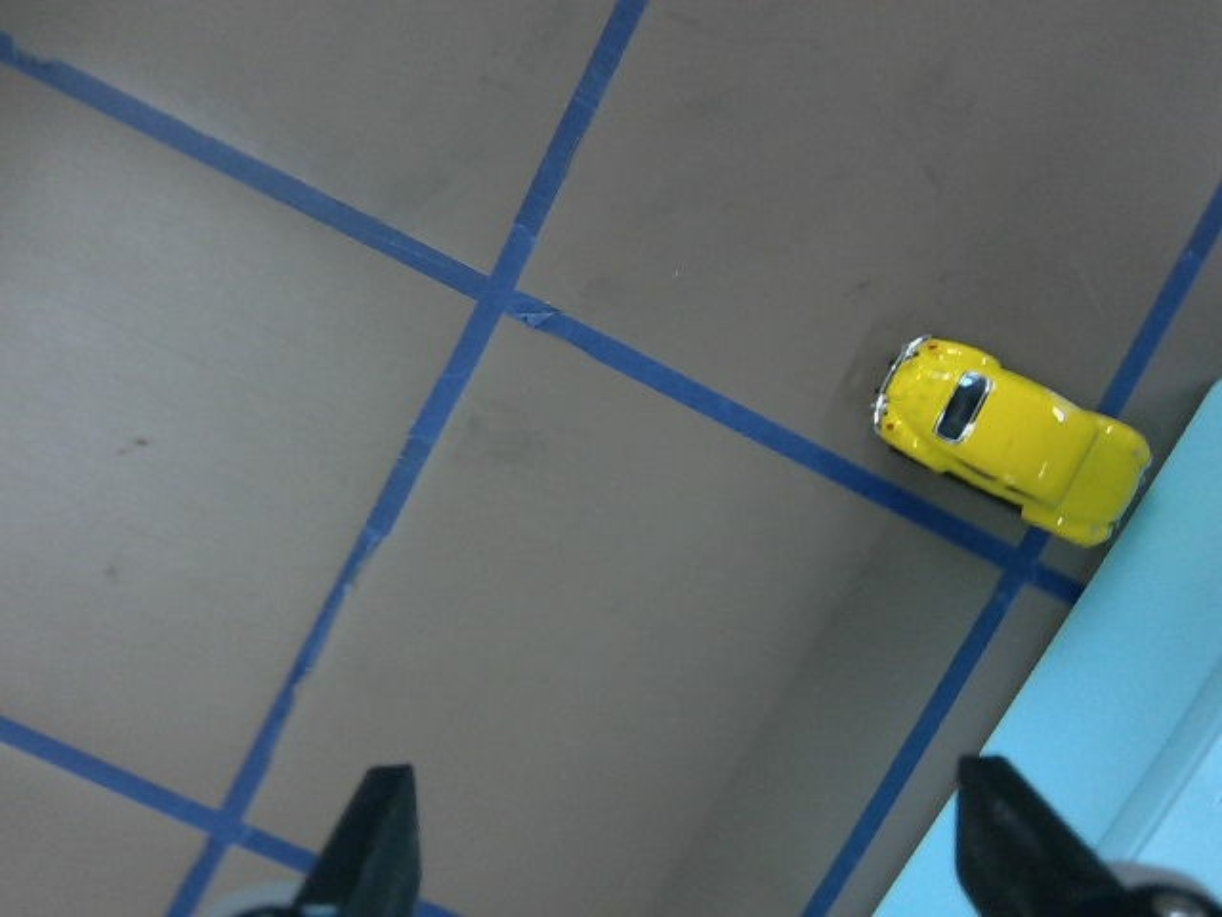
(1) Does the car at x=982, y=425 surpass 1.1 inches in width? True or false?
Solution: True
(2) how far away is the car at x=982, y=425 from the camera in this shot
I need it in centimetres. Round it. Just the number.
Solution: 32
